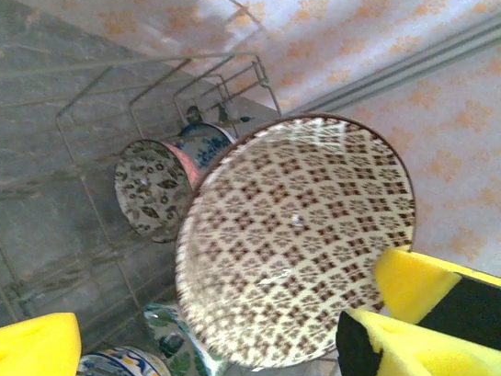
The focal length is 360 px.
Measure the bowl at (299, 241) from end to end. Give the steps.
Actual size ≈ 11.1 cm
Opposite edges: (236, 362), (347, 119)
Apparent size = √((347 − 236)² + (362 − 119)²) = 267 px
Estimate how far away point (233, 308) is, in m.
0.178
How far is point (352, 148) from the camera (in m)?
0.159
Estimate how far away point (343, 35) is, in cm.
60.2
